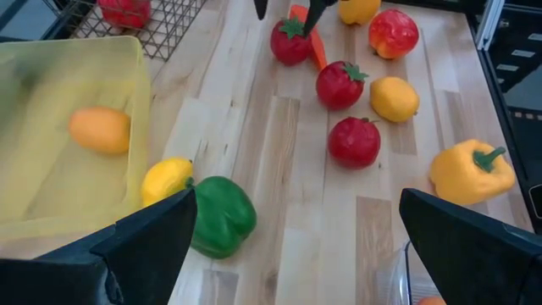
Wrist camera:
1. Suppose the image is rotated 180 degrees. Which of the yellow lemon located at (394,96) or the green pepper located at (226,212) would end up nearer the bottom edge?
the yellow lemon
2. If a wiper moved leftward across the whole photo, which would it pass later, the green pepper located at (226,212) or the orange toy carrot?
the green pepper
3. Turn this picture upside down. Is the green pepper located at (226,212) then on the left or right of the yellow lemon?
right
